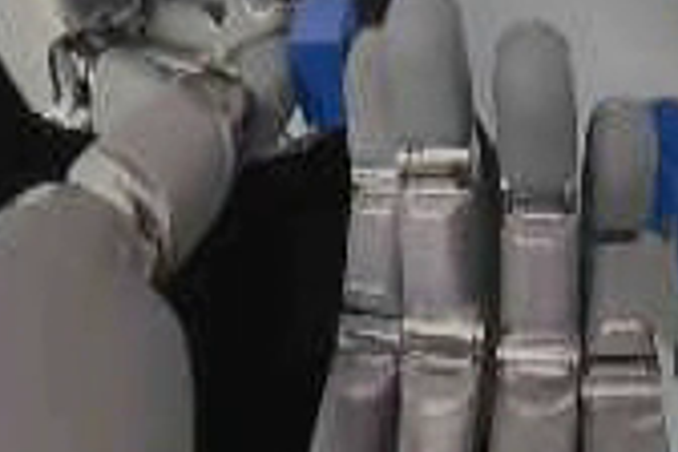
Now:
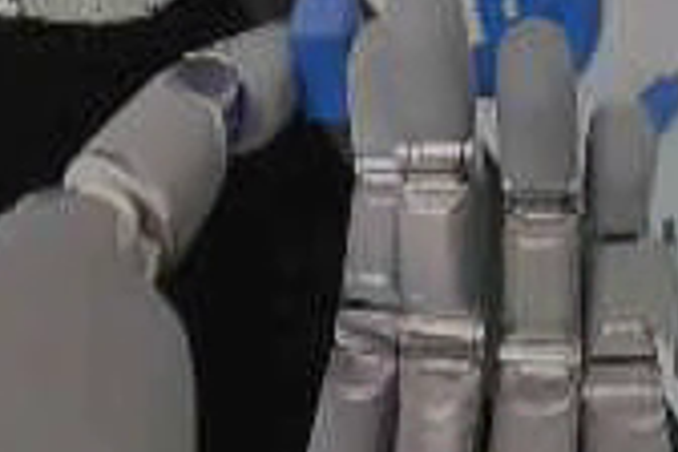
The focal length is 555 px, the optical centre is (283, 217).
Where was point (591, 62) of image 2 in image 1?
out of view
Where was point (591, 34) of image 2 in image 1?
out of view
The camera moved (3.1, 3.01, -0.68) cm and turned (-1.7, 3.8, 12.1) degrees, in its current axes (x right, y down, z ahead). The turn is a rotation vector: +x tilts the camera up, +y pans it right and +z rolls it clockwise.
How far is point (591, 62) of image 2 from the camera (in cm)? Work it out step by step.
Match in image 1: out of view, so can't triangulate
Depth by eye: about 18.5 cm
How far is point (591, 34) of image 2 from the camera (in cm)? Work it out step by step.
Match in image 1: out of view, so can't triangulate
Depth by eye: about 17.3 cm
